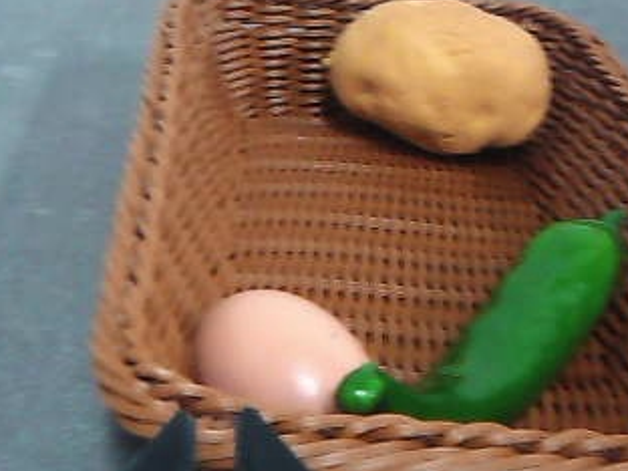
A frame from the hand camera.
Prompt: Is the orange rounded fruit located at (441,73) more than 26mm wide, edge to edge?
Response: yep

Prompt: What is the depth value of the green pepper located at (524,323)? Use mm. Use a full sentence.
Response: The green pepper located at (524,323) appears at a camera distance of 276mm.

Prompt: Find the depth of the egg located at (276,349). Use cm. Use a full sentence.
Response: In this image, the depth of the egg located at (276,349) is roughly 24.5cm.

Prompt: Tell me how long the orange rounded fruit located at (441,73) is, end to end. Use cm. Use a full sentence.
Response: The physical length of the orange rounded fruit located at (441,73) comes to roughly 9.2cm.

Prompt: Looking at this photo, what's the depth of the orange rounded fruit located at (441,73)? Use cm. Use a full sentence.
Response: The depth of the orange rounded fruit located at (441,73) is 37.4cm.

